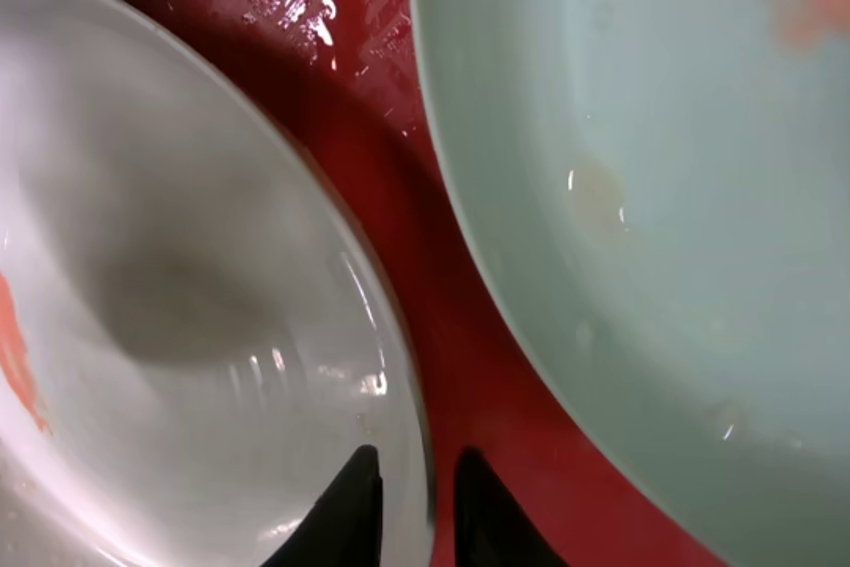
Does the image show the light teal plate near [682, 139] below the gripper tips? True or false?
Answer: False.
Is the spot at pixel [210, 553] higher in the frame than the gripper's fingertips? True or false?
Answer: False.
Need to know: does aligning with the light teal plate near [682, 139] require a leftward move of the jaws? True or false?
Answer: False.
